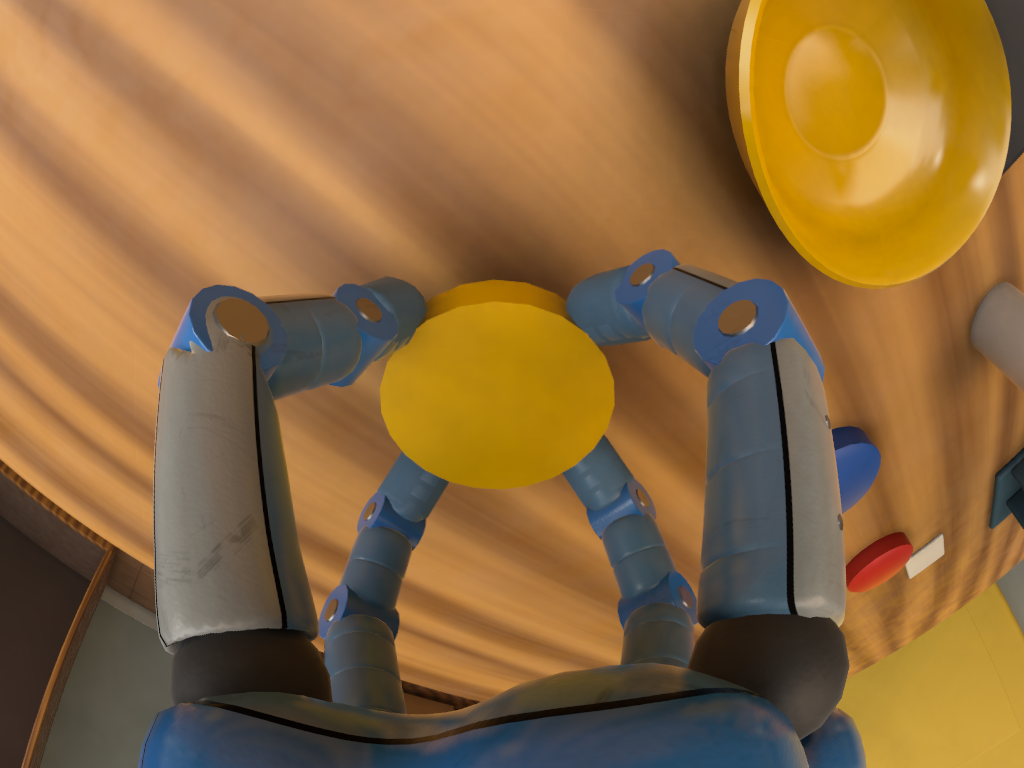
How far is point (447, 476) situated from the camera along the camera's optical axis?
0.473 ft

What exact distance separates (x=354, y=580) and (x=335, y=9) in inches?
6.39

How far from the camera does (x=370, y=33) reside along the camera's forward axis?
0.11 meters

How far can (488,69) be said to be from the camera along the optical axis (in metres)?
0.12

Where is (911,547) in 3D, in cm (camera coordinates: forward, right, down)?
(26.8, 31.0, 12.7)

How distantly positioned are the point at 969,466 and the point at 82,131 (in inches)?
20.98

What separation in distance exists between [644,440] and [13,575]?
112.07 inches

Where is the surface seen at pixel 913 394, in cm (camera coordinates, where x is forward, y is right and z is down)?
(19.3, 21.2, 0.6)

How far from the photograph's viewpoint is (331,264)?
0.487 ft

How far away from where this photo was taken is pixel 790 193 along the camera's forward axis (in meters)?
0.12

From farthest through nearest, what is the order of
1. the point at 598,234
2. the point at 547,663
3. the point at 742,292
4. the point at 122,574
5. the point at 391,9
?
the point at 122,574 → the point at 547,663 → the point at 598,234 → the point at 391,9 → the point at 742,292

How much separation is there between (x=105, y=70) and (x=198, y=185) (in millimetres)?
61

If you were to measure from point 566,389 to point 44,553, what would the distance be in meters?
2.87

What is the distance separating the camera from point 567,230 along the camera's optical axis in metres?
0.14

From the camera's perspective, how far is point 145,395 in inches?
6.96

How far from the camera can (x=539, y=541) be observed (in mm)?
240

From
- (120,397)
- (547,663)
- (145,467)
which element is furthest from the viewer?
(547,663)

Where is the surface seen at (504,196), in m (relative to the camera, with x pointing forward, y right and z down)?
(0.138, -0.002, -0.057)

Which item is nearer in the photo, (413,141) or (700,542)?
(413,141)

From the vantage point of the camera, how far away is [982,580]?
1.366 ft

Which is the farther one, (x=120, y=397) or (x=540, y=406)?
(x=120, y=397)

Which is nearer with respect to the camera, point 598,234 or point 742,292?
point 742,292

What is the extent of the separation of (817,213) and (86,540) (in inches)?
94.96
